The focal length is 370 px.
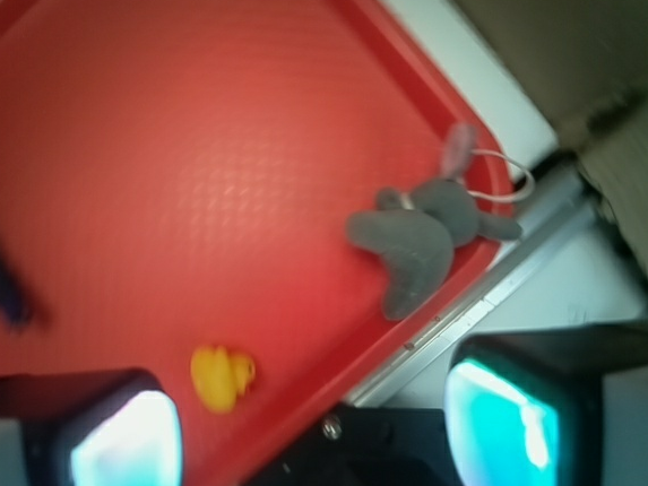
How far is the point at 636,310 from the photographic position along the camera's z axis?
22.9cm

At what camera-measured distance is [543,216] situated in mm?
203

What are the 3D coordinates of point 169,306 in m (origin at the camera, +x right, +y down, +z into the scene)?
(-0.084, 0.034, 0.198)

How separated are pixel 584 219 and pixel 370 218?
0.434ft

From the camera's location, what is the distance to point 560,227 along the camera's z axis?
20.4 cm

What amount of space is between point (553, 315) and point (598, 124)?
11.4 cm

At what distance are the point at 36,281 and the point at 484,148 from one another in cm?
25.4

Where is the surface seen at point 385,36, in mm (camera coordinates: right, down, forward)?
(32, -109, 197)

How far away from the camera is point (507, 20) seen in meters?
0.19

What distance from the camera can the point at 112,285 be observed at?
0.646 feet

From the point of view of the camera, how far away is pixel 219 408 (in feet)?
0.60

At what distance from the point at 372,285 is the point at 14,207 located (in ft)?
0.67

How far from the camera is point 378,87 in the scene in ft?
0.69

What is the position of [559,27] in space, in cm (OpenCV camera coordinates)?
(11.4, -10.5, 17.3)

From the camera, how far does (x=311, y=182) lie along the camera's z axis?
8.07 inches

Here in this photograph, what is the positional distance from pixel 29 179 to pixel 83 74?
66 millimetres

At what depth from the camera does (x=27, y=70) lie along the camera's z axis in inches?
7.75

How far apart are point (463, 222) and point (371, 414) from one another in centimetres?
10.9
